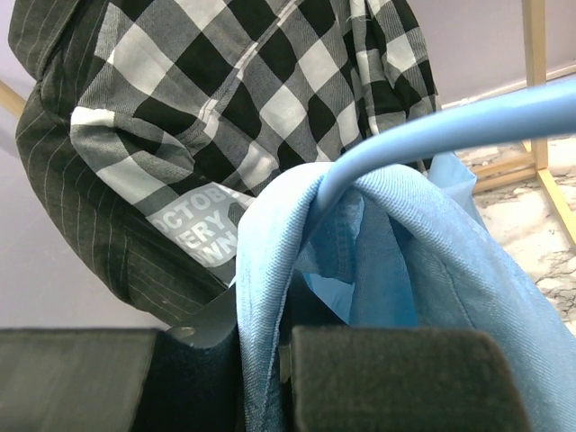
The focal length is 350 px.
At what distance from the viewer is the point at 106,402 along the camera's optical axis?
29mm

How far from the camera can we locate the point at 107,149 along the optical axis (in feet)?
0.83

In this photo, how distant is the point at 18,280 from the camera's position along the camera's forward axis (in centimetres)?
51.8

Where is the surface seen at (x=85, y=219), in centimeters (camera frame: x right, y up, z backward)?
(-15.8, 0.1, -27.0)

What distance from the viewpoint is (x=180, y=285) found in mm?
319

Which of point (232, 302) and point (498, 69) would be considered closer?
point (232, 302)

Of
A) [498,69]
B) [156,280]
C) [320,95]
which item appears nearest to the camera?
[156,280]

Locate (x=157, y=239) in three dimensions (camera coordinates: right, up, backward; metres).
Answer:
(-0.117, -0.016, -0.306)

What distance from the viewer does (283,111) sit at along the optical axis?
1.178ft

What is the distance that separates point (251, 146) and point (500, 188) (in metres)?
0.39

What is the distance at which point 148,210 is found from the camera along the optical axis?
0.939 feet

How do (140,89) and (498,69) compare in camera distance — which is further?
(498,69)

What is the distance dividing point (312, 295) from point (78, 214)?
24.0 centimetres

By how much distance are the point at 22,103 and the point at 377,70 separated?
47.0 cm

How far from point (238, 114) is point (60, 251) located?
1.436ft

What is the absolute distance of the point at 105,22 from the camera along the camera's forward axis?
10.26 inches

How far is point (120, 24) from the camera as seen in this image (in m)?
0.26

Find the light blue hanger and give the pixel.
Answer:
(450, 125)
